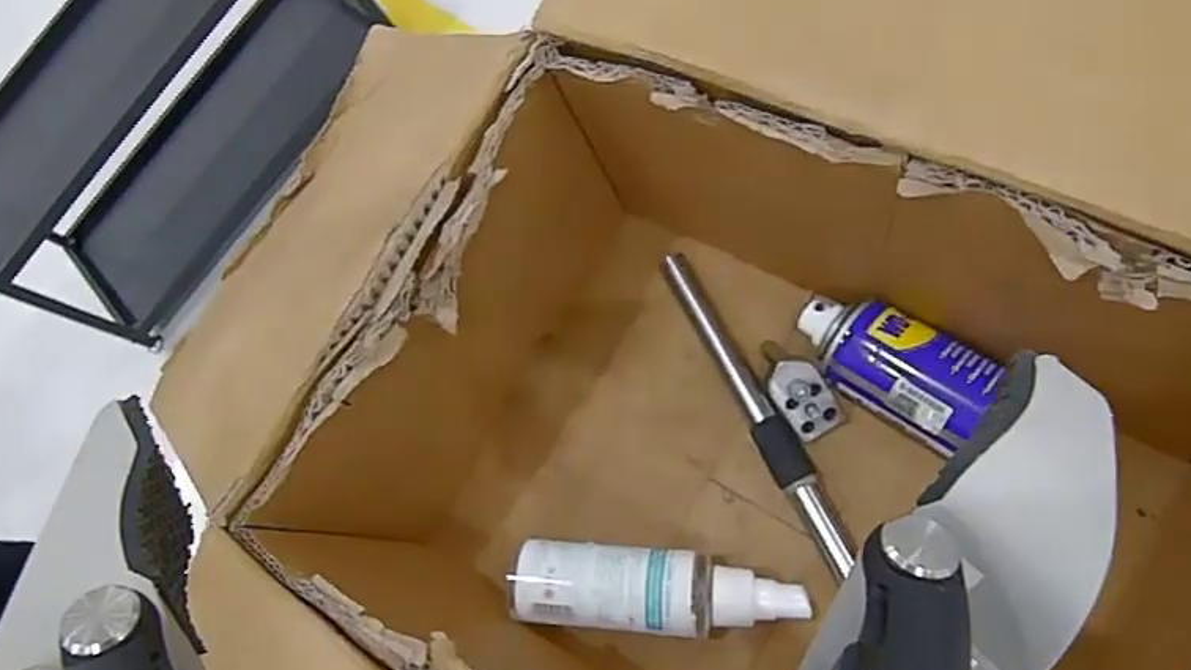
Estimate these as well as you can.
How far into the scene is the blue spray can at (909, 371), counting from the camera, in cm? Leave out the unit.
32.3
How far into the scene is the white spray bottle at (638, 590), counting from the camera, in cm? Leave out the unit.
34.1
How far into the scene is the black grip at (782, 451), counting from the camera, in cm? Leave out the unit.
35.3
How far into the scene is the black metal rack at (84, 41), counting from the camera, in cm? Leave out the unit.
123.3
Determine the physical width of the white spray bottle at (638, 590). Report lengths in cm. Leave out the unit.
3.9
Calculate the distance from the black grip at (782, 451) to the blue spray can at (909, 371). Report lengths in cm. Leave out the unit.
6.9
